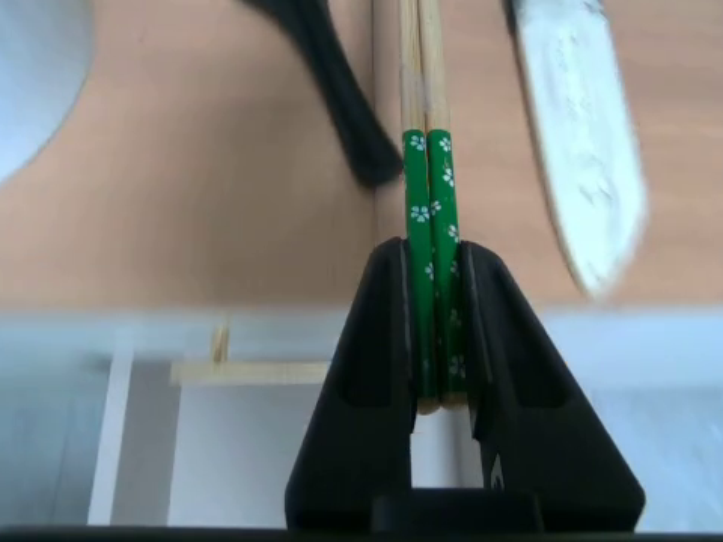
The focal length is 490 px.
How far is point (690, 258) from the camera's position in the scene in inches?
8.67

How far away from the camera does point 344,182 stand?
0.748 ft

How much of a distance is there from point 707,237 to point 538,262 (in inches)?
3.46

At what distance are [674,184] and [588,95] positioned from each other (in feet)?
0.20

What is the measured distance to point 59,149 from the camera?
225 mm

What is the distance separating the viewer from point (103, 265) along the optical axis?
210 mm

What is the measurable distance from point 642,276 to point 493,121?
0.10 meters

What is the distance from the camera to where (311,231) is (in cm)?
21.9

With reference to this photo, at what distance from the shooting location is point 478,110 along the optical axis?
24.0 cm

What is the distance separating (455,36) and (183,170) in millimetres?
154

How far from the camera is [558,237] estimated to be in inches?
8.75

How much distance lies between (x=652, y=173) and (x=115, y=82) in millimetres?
259

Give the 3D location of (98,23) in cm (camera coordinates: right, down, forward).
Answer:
(-12.3, -11.7, 24.0)

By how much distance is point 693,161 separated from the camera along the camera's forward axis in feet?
0.78

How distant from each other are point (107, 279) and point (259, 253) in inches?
2.42

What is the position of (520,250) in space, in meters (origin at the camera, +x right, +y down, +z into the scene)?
(0.072, -0.009, 0.218)

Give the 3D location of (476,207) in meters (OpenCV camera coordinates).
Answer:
(0.053, -0.029, 0.223)

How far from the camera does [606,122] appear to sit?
235 mm
